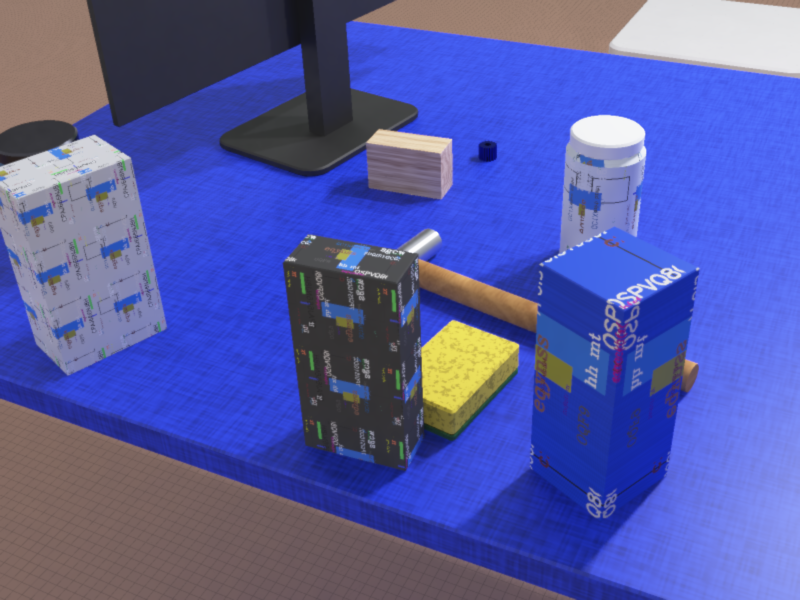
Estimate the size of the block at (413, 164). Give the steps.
Real size ≈ 9.4 cm
Opposite edges: (367, 158), (451, 169)
Size in pixels = √((451 - 367)² + (169 - 158)²) = 85 px
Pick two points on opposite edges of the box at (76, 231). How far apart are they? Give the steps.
Real size ≈ 18.4 cm
Opposite edges: (51, 149), (114, 352)
Size in pixels = √((114 - 51)² + (352 - 149)²) = 213 px
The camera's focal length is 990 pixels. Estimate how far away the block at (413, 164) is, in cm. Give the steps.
Depth = focal length × real size / size in pixels = 990 × 9.4 / 85 = 109.5 cm
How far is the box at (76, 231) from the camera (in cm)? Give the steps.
Depth = focal length × real size / size in pixels = 990 × 18.4 / 213 = 85.5 cm
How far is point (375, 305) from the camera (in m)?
0.662
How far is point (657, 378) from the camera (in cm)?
65.2
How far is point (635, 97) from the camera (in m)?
1.295
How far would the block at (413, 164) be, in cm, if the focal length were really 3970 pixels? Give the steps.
Depth = focal length × real size / size in pixels = 3970 × 9.4 / 85 = 439.0 cm
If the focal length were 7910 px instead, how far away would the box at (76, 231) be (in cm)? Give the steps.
Depth = focal length × real size / size in pixels = 7910 × 18.4 / 213 = 683.3 cm
